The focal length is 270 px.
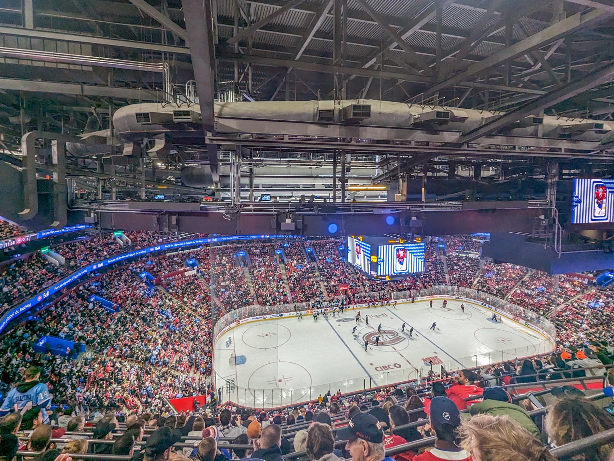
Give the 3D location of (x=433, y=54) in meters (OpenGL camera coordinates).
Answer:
(2.91, 4.08, -6.40)

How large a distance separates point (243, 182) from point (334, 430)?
10876mm

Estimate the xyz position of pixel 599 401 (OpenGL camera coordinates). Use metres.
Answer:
(2.87, -1.68, -2.78)

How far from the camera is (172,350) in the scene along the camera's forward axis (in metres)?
15.9

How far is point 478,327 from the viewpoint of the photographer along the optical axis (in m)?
21.3

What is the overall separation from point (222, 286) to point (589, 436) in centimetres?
2364

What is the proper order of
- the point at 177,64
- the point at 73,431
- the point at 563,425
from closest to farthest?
the point at 563,425 → the point at 73,431 → the point at 177,64

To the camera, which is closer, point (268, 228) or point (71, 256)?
point (268, 228)

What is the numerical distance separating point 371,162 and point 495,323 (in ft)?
65.6

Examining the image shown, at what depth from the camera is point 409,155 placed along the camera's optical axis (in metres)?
7.67

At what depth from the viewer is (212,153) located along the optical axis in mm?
6198

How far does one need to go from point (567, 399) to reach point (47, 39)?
687 centimetres

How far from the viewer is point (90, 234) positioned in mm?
11962

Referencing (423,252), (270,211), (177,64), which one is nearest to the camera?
(177,64)

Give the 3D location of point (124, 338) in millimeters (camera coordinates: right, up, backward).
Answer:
(-10755, -6300, -15618)

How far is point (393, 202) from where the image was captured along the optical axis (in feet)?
24.1

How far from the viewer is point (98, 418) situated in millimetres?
7342

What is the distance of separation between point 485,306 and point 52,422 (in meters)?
29.2

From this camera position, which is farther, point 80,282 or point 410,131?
point 80,282

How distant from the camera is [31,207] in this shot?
193 inches

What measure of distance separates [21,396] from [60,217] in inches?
175

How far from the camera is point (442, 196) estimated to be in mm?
9690

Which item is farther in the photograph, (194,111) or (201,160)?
(201,160)
